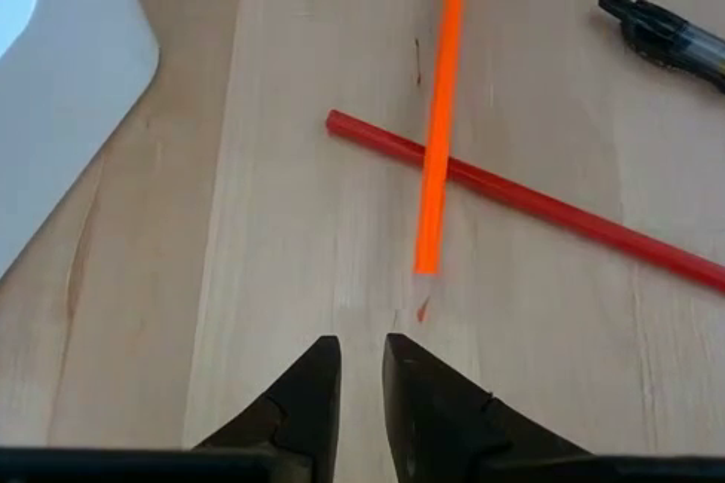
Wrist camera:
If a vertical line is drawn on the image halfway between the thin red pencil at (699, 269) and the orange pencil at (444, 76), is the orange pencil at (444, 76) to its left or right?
left
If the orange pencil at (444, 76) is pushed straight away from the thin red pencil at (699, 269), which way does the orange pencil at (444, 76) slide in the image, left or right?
left
